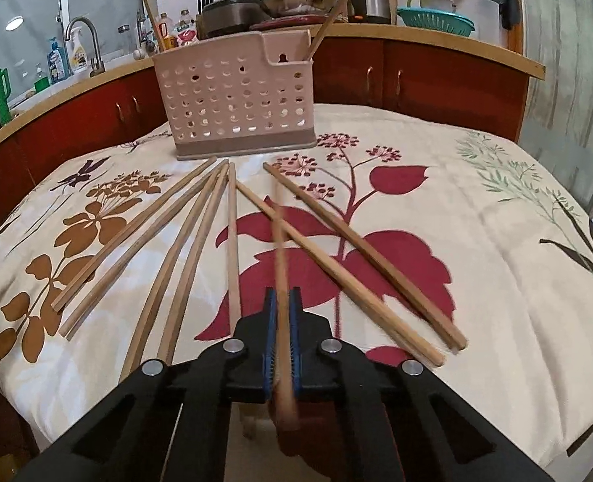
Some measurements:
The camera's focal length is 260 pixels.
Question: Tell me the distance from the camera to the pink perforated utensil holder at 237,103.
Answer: The distance between the lens and the pink perforated utensil holder at 237,103 is 0.254 m.

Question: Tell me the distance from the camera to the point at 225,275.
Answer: The distance between the lens and the point at 225,275 is 0.160 m.

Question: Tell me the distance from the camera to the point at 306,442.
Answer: The distance between the lens and the point at 306,442 is 0.087 m.

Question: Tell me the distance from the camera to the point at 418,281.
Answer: The distance between the lens and the point at 418,281 is 0.148 m.

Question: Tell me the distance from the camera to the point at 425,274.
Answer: The distance between the lens and the point at 425,274 is 0.151 m.

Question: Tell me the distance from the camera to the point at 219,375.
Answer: The distance between the lens and the point at 219,375 is 0.066 m.

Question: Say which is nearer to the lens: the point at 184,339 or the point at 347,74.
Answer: Of the point at 184,339 and the point at 347,74, the one in front from the camera's view is the point at 184,339.

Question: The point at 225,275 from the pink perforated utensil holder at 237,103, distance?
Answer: distance from the point at 225,275 to the pink perforated utensil holder at 237,103 is roughly 0.199 m

